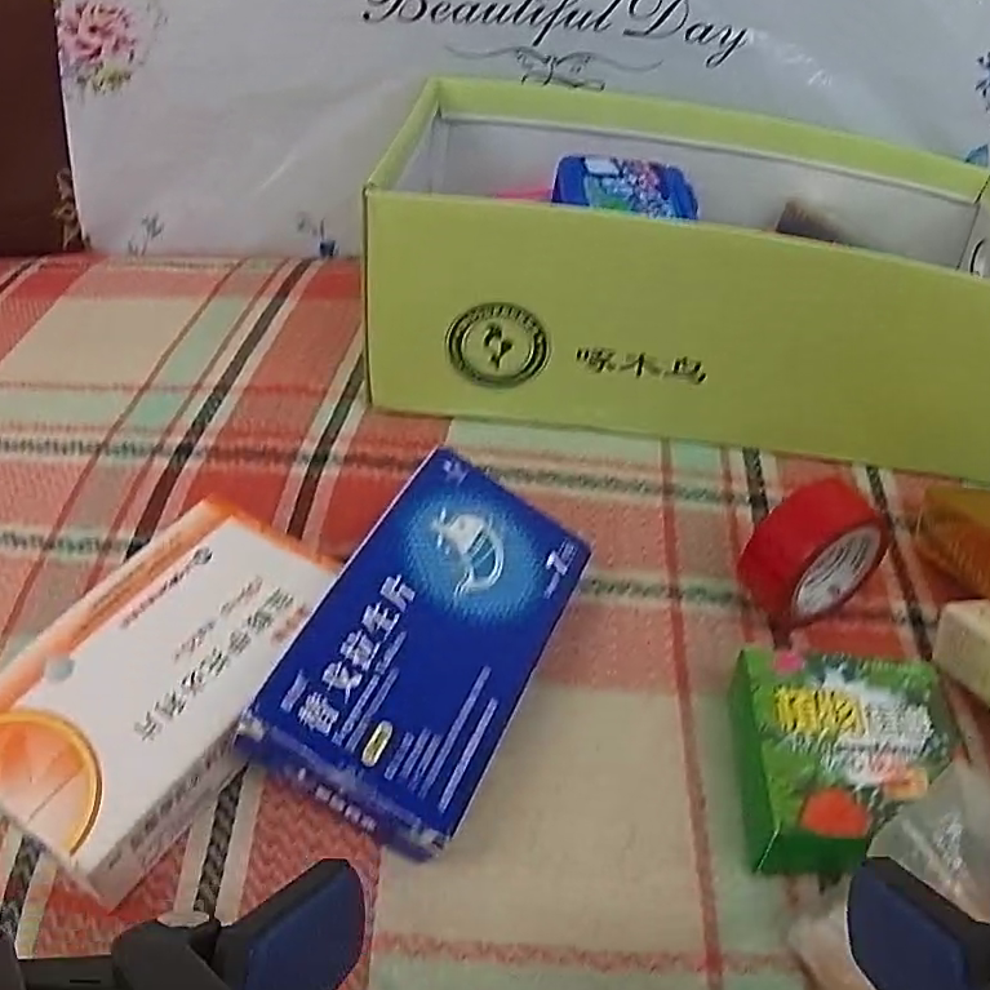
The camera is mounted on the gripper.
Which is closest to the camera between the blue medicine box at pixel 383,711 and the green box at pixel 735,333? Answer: The blue medicine box
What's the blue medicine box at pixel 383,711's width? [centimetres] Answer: About 5.5 cm
